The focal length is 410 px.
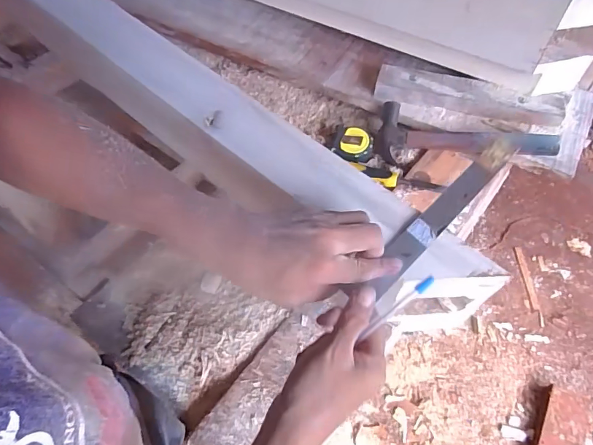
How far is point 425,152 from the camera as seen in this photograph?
2.215 ft

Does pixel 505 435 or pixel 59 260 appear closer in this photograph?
pixel 59 260

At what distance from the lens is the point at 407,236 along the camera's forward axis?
0.384 metres

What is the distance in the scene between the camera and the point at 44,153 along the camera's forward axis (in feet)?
1.113

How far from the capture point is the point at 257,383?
488 mm

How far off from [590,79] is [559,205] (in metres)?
1.069

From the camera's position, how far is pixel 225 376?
50.9 centimetres

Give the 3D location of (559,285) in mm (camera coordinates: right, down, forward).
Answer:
(963, 231, 1436)

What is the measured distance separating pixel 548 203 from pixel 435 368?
0.885 metres

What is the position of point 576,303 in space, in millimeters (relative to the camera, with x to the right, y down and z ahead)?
(997, 290, 1395)

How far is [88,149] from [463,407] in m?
1.268

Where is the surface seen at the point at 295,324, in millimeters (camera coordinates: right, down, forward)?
(0, 131, 522)

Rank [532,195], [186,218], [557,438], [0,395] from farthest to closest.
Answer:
[532,195]
[557,438]
[186,218]
[0,395]

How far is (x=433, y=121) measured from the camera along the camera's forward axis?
2.291 ft

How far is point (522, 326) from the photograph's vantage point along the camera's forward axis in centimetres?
134.9

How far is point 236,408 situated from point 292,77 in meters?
0.572

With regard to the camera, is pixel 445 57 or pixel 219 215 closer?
pixel 219 215

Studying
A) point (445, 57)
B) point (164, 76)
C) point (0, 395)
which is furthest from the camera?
point (445, 57)

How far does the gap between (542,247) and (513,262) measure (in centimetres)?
15.5

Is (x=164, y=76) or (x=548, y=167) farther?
(x=548, y=167)

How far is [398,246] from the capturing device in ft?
1.246

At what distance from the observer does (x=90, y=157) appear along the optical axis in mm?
341

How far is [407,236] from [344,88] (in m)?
0.443
